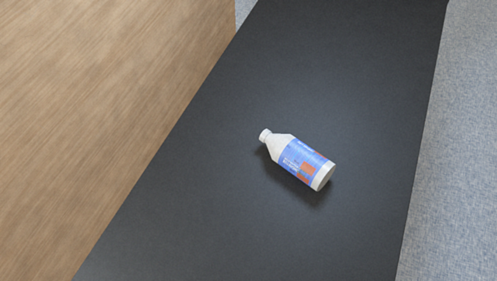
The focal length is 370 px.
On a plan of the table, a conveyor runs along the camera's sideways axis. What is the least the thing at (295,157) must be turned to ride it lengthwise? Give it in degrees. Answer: 41
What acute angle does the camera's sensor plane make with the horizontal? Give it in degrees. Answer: 35
